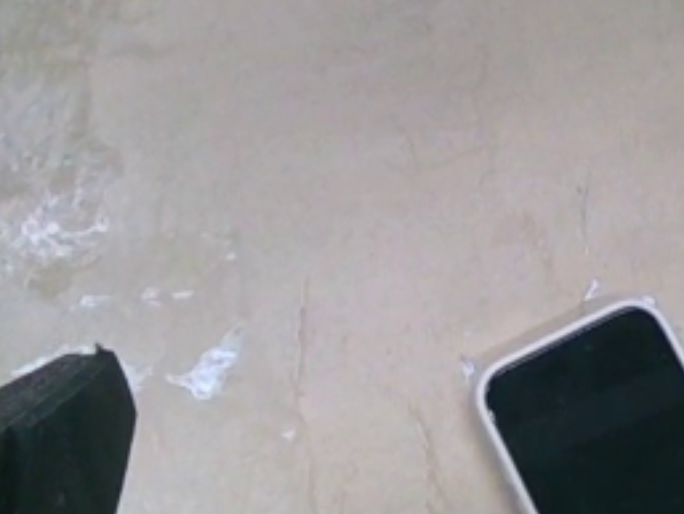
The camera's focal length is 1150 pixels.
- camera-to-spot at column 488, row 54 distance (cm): 43.0
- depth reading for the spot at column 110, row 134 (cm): 41.8
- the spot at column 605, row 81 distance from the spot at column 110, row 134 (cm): 18.4
